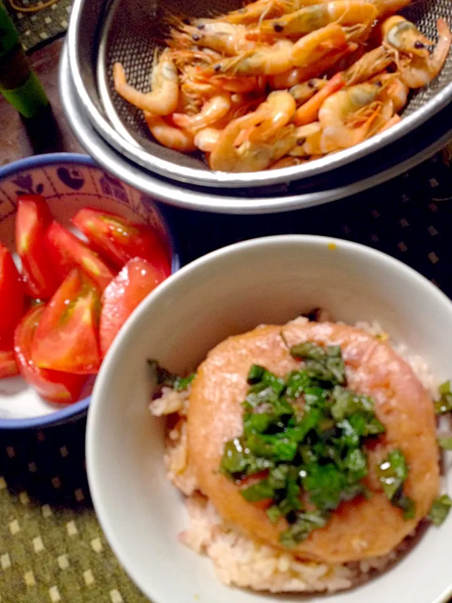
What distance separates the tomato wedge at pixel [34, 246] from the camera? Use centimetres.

36.6 cm

